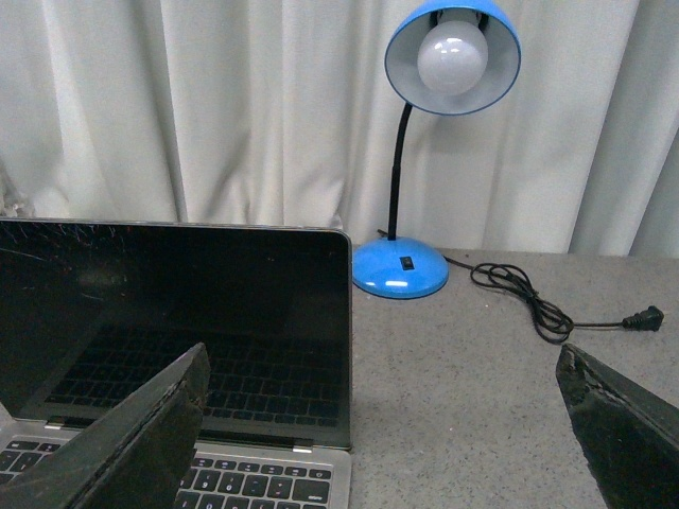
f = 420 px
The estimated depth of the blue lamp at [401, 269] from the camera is 0.55 meters.
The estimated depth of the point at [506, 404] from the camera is 0.40 meters.
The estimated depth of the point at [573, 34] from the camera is 0.50 meters.
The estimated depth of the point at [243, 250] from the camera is 0.25 meters.
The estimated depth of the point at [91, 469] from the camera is 0.06 meters.
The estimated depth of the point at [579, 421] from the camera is 0.09 meters.
